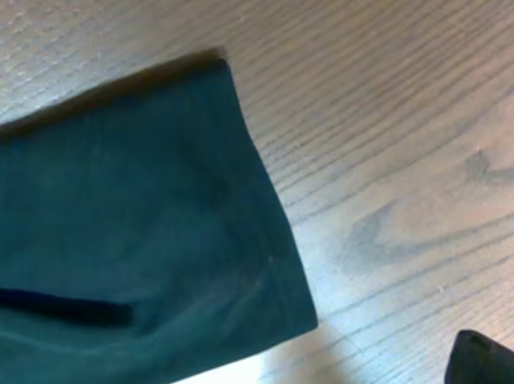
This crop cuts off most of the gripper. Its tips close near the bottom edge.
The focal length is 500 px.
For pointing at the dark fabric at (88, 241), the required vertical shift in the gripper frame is down.
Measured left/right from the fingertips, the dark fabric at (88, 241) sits 5.5 centimetres to the left.
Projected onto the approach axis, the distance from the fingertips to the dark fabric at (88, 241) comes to 13.3 centimetres.
